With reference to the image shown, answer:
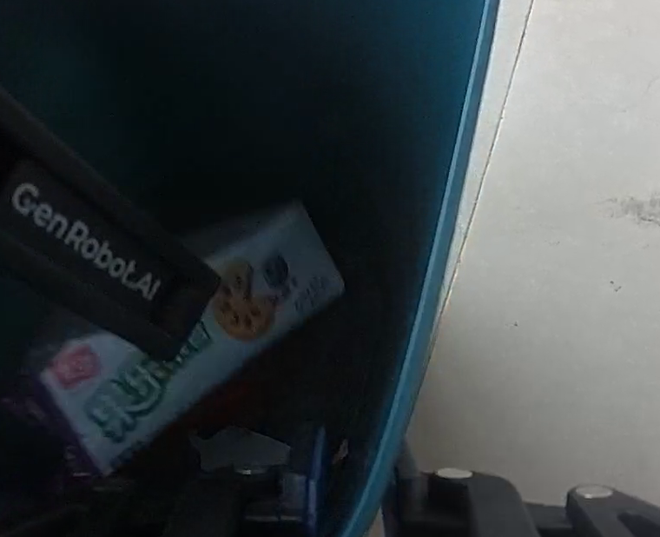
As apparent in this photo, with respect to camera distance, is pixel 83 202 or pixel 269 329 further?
pixel 269 329

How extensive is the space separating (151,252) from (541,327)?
0.317 metres

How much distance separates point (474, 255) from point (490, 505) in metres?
0.330

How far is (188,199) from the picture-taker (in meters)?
0.344

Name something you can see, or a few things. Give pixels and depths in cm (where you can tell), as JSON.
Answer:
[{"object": "pale tiled floor", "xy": [629, 47], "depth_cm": 46.7}, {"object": "cookie box", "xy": [227, 325]}, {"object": "purple wrapper", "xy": [55, 421]}]

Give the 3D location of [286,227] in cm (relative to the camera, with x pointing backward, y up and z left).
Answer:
(-31.1, 2.0, 2.1)

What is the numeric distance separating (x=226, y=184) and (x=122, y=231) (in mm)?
216

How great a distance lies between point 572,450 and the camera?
1.184ft

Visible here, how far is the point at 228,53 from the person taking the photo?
241mm

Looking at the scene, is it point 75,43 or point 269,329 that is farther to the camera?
point 269,329

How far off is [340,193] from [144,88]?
0.102 metres

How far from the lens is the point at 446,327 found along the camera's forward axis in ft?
1.283

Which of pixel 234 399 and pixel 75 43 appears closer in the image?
pixel 75 43

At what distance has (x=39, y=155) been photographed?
0.101 meters

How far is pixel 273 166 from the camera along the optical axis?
30.3cm

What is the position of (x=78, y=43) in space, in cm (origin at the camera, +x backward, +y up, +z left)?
(-24.2, 9.3, 10.4)

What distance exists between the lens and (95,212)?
11.2cm

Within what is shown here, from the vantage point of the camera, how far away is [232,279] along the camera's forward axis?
0.294m
